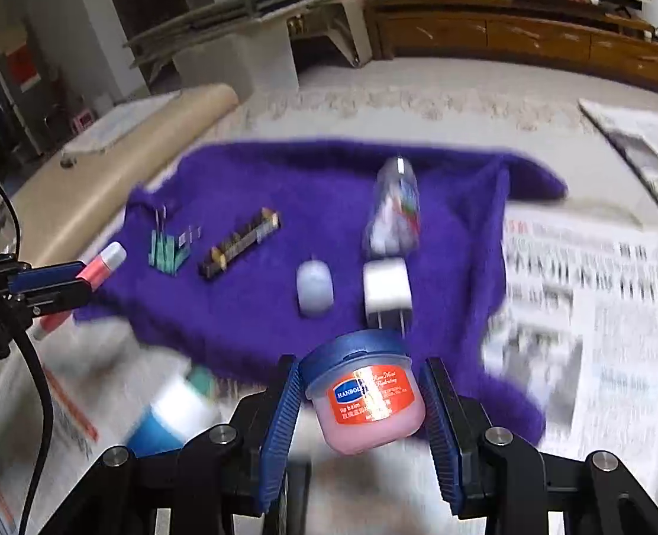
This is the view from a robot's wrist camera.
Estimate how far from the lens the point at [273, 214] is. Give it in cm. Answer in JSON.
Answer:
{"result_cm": 30.4}
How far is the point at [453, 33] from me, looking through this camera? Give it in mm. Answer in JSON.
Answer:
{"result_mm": 1590}
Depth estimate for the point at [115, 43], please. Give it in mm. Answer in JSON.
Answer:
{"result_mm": 2645}
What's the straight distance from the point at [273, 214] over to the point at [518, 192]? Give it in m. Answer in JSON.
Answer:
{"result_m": 0.203}
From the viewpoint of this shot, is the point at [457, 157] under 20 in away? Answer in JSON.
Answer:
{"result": true}
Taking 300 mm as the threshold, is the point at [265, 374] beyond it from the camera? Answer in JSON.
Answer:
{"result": false}
